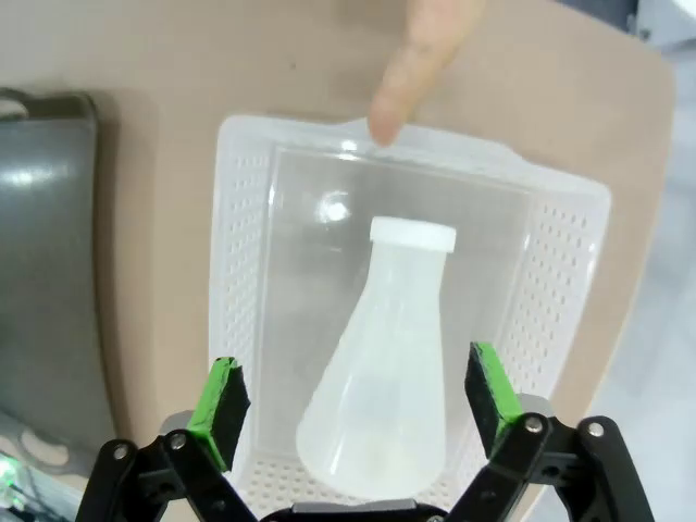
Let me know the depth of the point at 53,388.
Looks like 12.7 in.
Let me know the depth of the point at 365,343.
Looks like 9.0 in.
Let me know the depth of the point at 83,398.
Looks like 12.8 in.
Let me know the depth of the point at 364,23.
Looks like 9.1 in.
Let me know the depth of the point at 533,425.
Looks like 4.0 in.
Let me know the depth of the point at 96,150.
Looks like 9.4 in.
